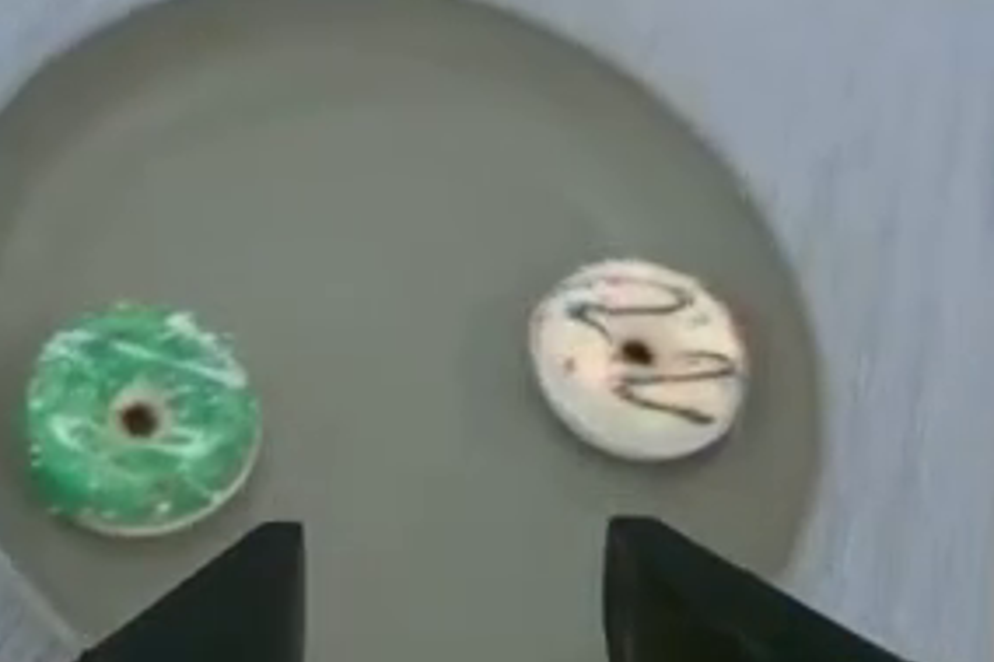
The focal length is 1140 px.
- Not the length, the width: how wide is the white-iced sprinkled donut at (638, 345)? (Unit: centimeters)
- Approximately 4.9 cm.
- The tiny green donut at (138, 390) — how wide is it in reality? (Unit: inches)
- Maybe 1.8 in.
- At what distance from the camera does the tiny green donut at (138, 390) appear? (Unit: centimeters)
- Depth: 23.1 cm.
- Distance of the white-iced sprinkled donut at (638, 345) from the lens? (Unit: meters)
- Depth: 0.260 m.
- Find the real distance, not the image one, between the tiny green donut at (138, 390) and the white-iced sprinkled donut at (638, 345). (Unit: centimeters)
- It's about 11.3 cm.
